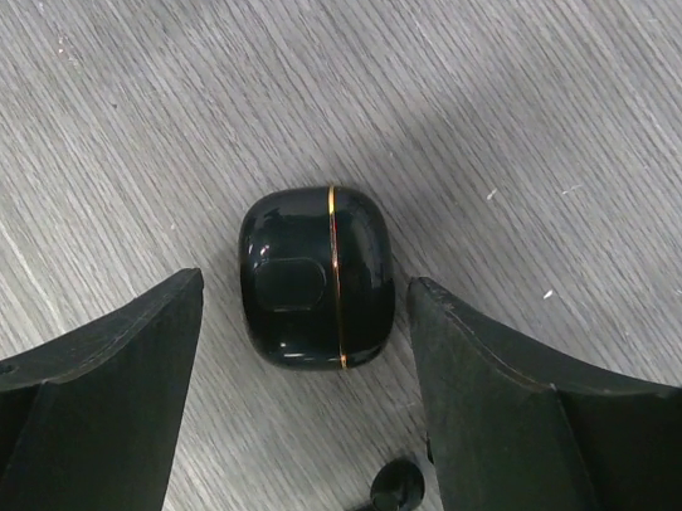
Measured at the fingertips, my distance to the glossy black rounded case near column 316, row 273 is 1.8 centimeters.
